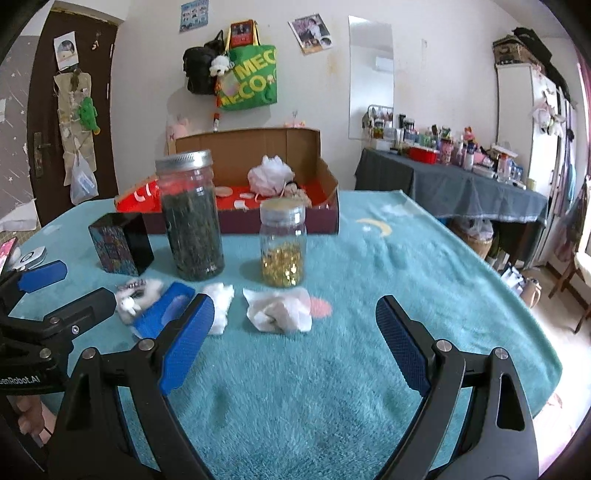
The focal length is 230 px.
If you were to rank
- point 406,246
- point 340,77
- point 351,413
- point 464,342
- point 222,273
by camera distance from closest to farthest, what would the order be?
point 351,413 → point 464,342 → point 222,273 → point 406,246 → point 340,77

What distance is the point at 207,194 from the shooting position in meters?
0.201

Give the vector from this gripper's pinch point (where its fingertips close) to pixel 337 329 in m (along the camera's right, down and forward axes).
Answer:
(0.034, 0.038, 0.039)

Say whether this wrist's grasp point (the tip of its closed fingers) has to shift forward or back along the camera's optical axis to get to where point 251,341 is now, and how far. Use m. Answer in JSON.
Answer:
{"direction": "forward", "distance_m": 0.028}

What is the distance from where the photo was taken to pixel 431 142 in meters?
1.153

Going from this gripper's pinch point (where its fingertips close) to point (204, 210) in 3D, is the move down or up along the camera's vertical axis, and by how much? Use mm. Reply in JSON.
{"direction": "up", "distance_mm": 60}

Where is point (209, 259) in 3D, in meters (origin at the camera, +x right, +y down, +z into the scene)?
(-0.085, 0.024, 0.222)

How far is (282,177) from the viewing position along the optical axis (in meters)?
0.441

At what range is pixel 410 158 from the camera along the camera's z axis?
3.349 feet

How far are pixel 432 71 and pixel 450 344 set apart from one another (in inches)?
69.92

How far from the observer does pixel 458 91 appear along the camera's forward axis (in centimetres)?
107.7

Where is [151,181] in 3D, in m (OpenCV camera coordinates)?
(-0.297, -0.113, 0.404)

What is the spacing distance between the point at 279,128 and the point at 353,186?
1.060 m

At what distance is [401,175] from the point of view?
2.659 ft

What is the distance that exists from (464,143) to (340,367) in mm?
1674

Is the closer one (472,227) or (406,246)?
(406,246)

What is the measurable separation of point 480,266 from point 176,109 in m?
1.664

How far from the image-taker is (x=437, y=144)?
3.695ft

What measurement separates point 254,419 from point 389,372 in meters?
0.094

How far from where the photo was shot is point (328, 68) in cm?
110.4

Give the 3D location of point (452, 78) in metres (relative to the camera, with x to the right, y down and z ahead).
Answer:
(1.142, -1.129, 1.039)

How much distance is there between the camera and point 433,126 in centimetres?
114.4

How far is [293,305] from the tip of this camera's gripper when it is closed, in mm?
45

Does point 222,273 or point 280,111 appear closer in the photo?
point 222,273

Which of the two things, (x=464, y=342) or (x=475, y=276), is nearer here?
(x=464, y=342)

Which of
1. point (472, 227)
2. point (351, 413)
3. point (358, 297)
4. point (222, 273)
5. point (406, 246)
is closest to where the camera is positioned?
point (351, 413)

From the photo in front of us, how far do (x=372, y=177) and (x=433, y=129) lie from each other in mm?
605
